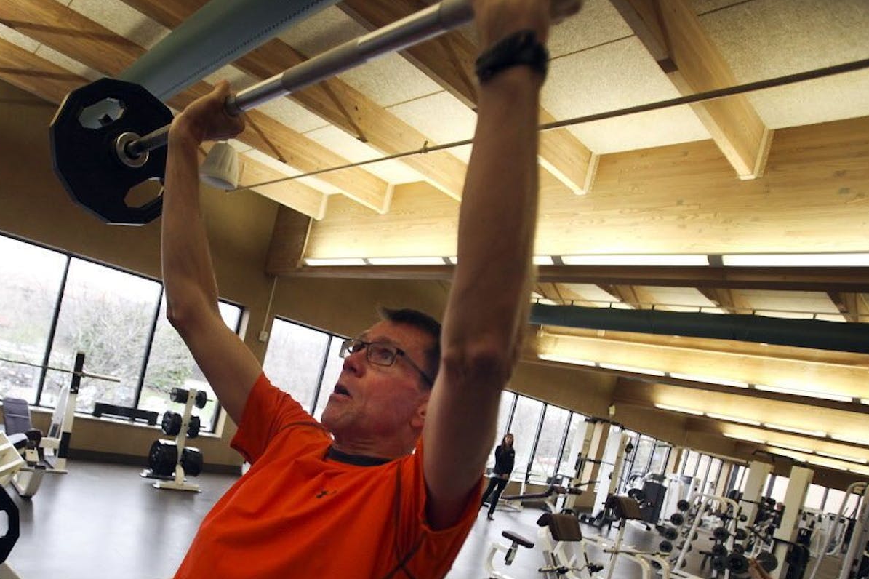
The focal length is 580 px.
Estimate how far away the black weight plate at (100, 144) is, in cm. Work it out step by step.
Edges: (111, 77), (111, 223)
Physical size ≈ 28.4 cm
Size in the image = 223 - 77 = 146 px
Depth = focal length · physical size / size in the image = 580 · 28.4 / 146 = 112.8 cm
